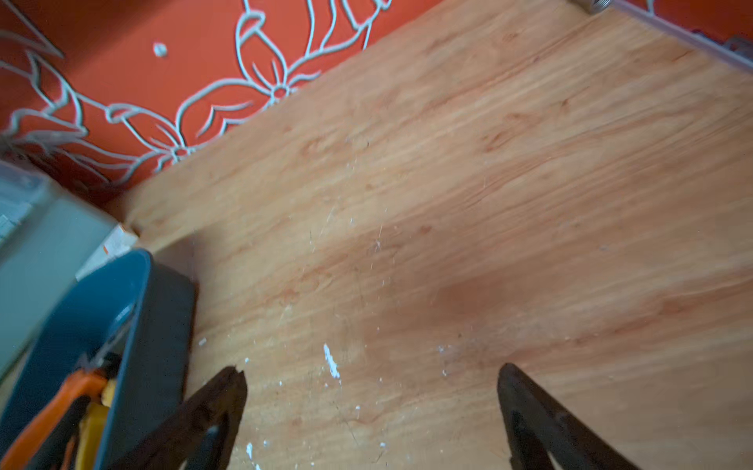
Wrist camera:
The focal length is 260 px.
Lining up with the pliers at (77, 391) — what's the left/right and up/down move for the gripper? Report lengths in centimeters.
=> Left by 28.1 centimetres, down by 15.4 centimetres.
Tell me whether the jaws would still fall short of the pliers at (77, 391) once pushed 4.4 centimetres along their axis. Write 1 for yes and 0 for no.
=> 1
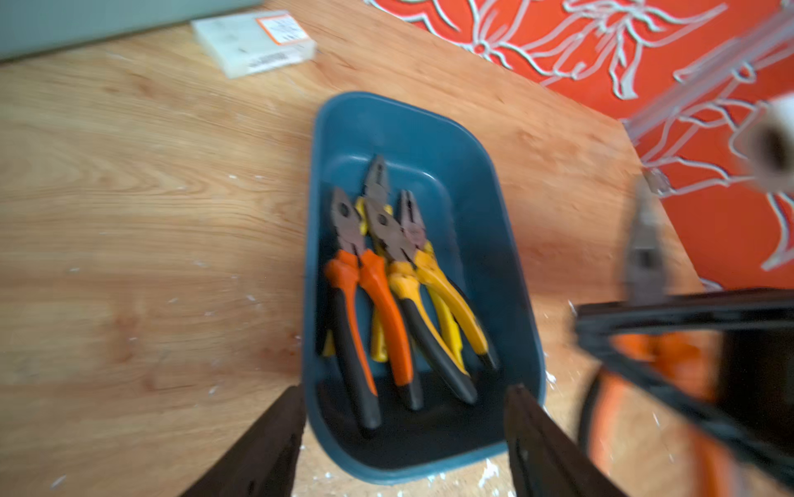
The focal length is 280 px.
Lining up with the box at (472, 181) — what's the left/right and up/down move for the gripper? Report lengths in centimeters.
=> Right by 7.0 centimetres, up by 1.4 centimetres.
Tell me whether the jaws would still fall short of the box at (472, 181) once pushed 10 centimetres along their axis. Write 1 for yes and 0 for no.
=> 1
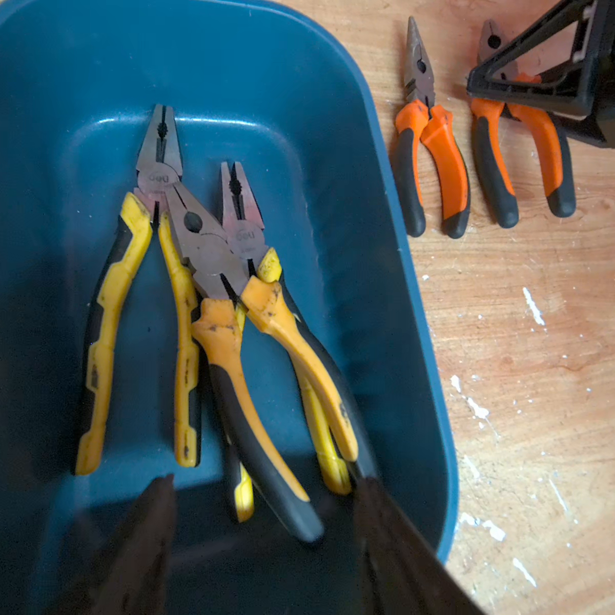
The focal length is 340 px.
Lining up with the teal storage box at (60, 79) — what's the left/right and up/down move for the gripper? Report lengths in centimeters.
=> Left by 9.2 centimetres, up by 10.1 centimetres.
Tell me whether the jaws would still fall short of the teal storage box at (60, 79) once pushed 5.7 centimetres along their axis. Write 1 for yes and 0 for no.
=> 1
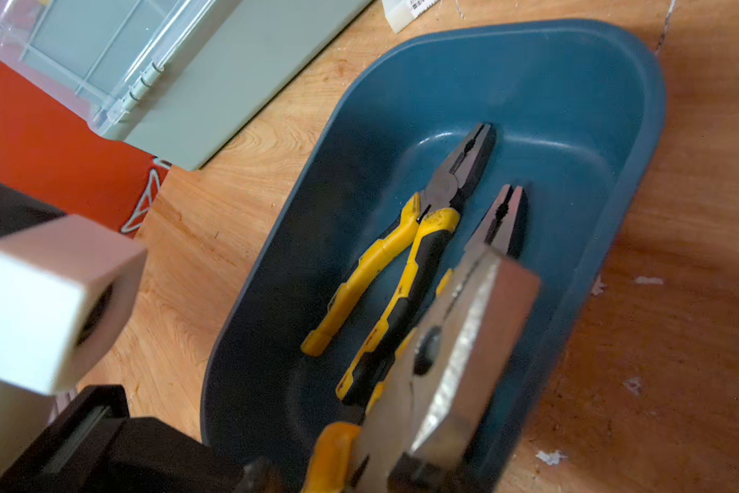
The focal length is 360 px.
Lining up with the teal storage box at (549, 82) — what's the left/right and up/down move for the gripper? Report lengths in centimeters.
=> Right by 9.1 centimetres, up by 8.8 centimetres.
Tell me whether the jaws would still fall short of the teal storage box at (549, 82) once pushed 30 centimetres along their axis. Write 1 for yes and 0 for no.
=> 0
